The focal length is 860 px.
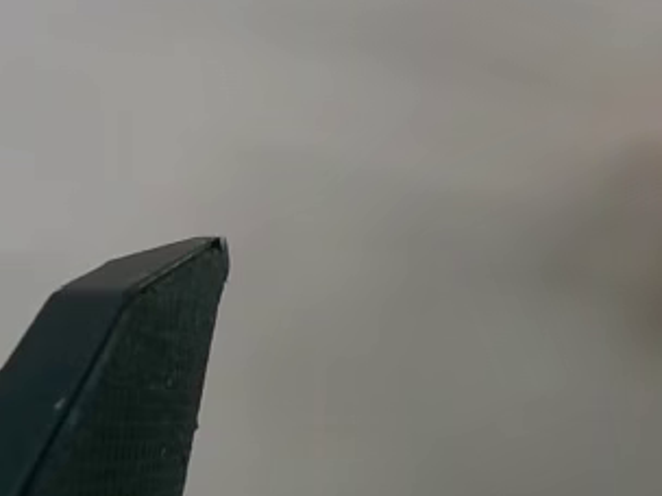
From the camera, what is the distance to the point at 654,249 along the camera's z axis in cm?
14.5

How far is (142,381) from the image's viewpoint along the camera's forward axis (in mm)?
78

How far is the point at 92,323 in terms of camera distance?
0.074 m

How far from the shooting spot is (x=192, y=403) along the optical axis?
9.3cm

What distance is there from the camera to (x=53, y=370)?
0.228ft

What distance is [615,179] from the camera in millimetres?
154

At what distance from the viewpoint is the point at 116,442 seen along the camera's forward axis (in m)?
0.073

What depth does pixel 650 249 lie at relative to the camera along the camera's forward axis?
145 millimetres
